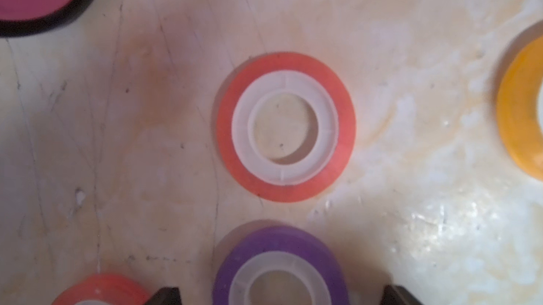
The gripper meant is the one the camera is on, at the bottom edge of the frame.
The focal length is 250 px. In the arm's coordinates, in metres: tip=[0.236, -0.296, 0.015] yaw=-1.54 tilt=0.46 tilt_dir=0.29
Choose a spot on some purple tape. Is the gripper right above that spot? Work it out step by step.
Purple tape: at (288, 239)
Where the gripper would land: (280, 289)
Error right in the image ≈ 0.004 m
Error up in the image ≈ 0.022 m
Image right, in the arm's axes = (cos(yaw), sin(yaw)) = (cos(-1.54), sin(-1.54)) = (0.031, -1.000)
Image up, in the arm's axes = (-sin(yaw), cos(yaw)) = (1.000, 0.031)
Move = error right × image right + error up × image up = 0.004 × (0.031, -1.000) + 0.022 × (1.000, 0.031) = (0.022, -0.003) m
Goal = tip + move = (0.236, -0.296) + (0.022, -0.003) = (0.258, -0.299) m
Distance to move = √(0.022² + (-0.003)²) = 0.022 m
Lined up (within 0.02 m)? 0.022 ≥ 0.02, so no
